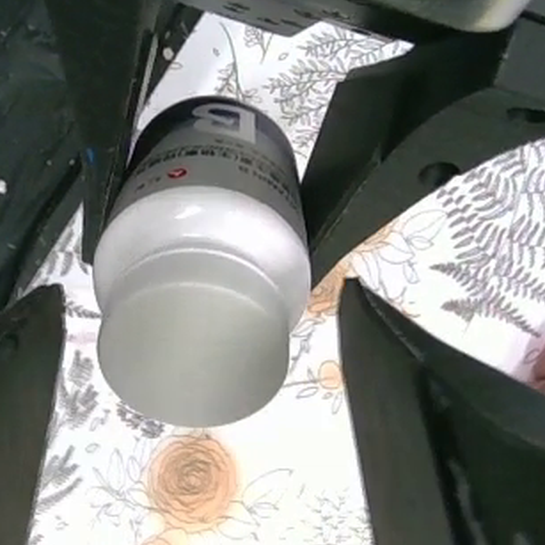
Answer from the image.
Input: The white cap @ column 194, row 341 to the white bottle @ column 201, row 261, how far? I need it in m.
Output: 0.016m
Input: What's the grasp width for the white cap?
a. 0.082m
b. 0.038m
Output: b
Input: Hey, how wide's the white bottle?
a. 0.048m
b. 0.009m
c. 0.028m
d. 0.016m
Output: a
